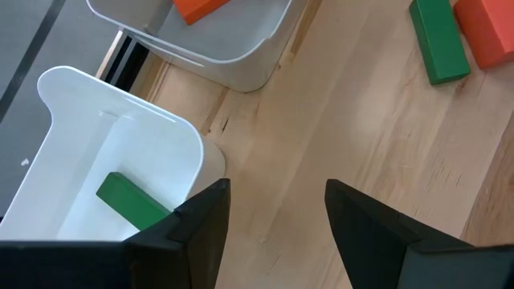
Input: Which side of the green block seen at (446, 64) do I nudge, right or left, so it ends up farther from the middle of the image?
Output: left
Input: Looking through the wrist camera, on which side of the gripper would you not find the red block seen at (484, 16): right or left?
Output: left
Input: Seen from the camera, to align the gripper with the red block seen at (484, 16), should I move the gripper left or right?
Output: right
